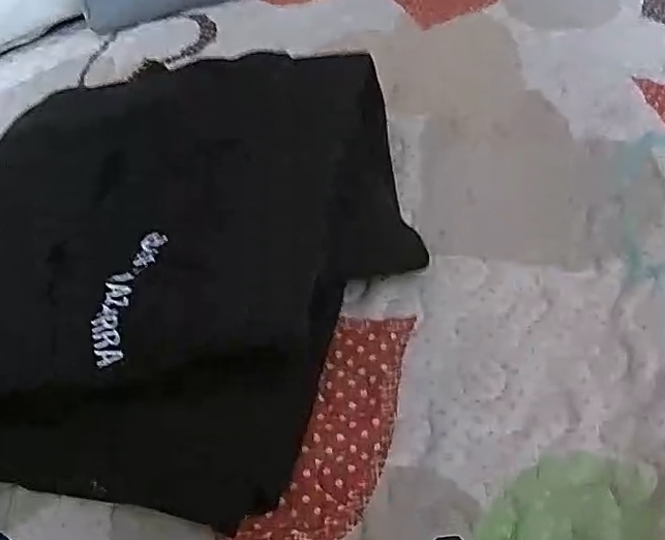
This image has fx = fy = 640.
Estimate, in the real 3D scene, the distance from the surface at (129, 493) to the heart-patterned quilt at (588, 384).
A: 0.307 m
B: 0.214 m
C: 0.103 m
D: 0.149 m
Answer: D
If I drew a straight line from the surface at (5, 18) to the surface at (170, 145), how long would it be?
A: 0.077 m
B: 0.648 m
C: 0.318 m
D: 0.156 m
Answer: C
distance camera the surface at (129, 493)
A: 0.176 m
B: 0.104 m
C: 0.061 m
D: 0.036 m
Answer: A
So how far away from us is the heart-patterned quilt at (588, 384) in this picture?
A: 0.050 m
B: 0.079 m
C: 0.193 m
D: 0.123 m
Answer: C
How far from the surface at (435, 82) is the surface at (318, 322)?
A: 0.609 m
B: 0.324 m
C: 0.173 m
Answer: C
Depth to the surface at (520, 101), please.
A: 0.300 m
B: 0.165 m
C: 0.091 m
D: 0.050 m
Answer: A
Which of the surface at (5, 18) or the surface at (9, 176) is the shorter distance from the camera?
A: the surface at (5, 18)
B: the surface at (9, 176)
Answer: B
